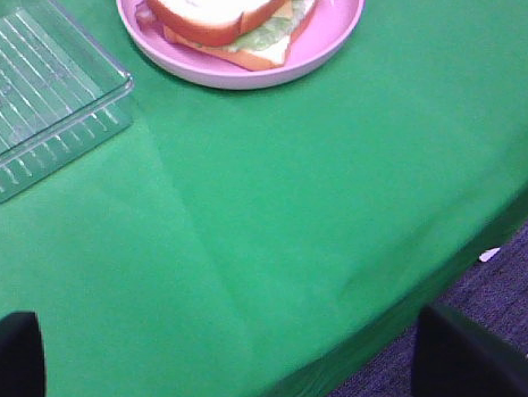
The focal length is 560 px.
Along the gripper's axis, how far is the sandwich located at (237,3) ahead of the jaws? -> 14 in
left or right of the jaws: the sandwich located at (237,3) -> Right
